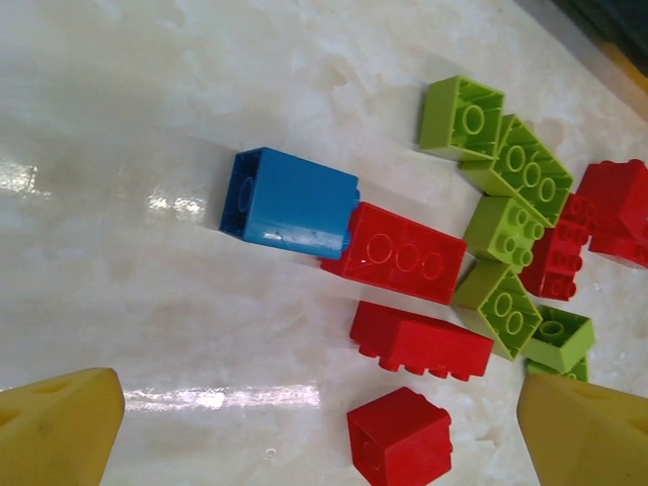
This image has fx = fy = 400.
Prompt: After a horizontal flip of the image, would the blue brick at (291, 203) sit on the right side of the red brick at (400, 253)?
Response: yes

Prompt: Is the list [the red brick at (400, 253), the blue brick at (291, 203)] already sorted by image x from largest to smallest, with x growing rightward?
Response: yes

